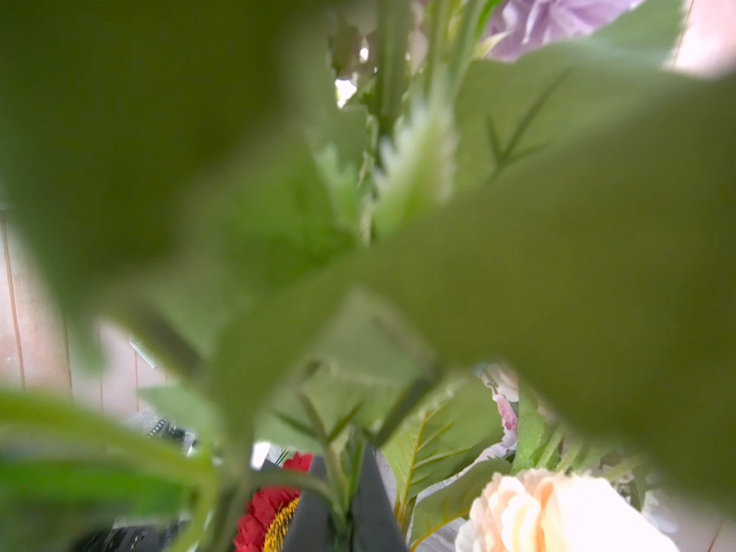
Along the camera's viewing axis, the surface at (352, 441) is 8 cm out.
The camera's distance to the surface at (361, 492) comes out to 7 cm.
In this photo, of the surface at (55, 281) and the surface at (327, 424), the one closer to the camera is the surface at (55, 281).
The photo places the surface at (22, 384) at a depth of 51 cm.
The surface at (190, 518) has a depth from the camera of 7 cm.
